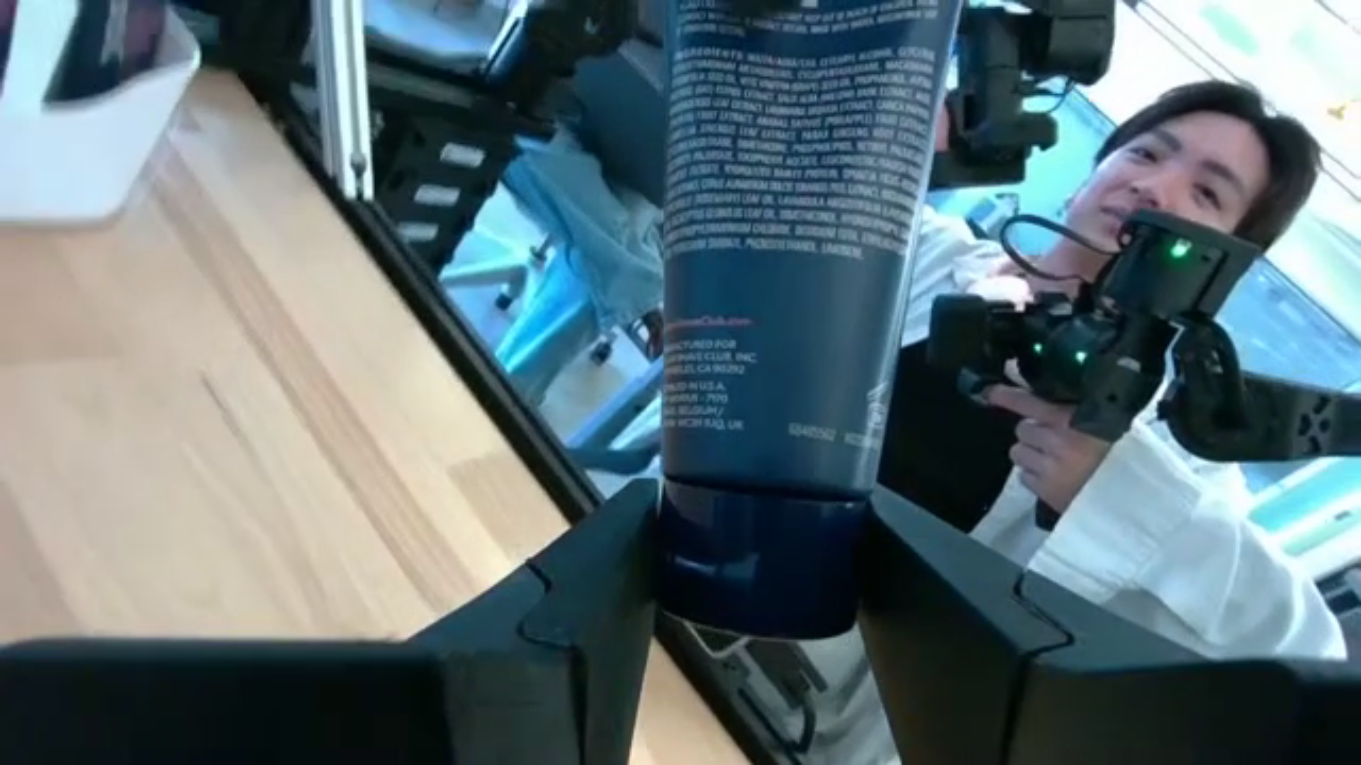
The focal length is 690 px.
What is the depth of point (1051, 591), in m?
0.070
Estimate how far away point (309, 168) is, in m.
0.409
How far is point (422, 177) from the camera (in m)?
0.572
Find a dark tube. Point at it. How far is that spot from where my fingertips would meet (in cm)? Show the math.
Where the fingertips would meet: pixel (750, 509), depth ≈ 11.0 cm
Dark tube: pixel (811, 83), depth ≈ 8.4 cm
Ahead = object depth - fingertip depth = 8.4 - 11.0 = -2.6 cm
Right of the fingertips ≈ 0.5 cm
Down from the fingertips ≈ -5.6 cm
Distance = √(ahead² + right² + down²) = √((-2.6)² + 0.5² + (-5.6)²) = 6.2 cm
